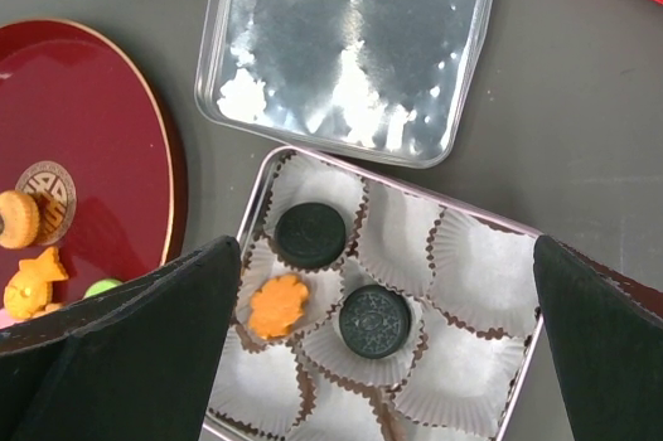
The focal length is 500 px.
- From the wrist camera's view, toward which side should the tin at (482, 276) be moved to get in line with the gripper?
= left
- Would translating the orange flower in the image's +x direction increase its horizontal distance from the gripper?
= Nope.
